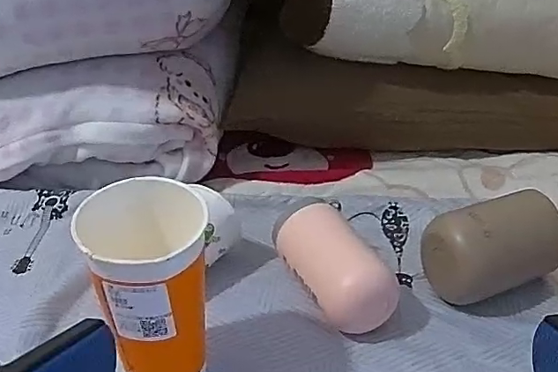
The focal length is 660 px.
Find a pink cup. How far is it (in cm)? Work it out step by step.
Pixel: (340, 269)
Endpoints: (303, 290), (368, 243)
Span in the image = √((368 − 303)² + (290 − 243)²) = 80 px
Actual span ≈ 6.1 cm
Distance = focal length × actual span ÷ span in the image = 660 × 6.1 ÷ 80 = 50.3 cm
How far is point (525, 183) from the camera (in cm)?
70.7
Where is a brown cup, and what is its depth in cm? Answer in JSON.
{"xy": [493, 256], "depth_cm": 48.9}
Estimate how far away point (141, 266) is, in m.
0.350
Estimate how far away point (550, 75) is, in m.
0.730
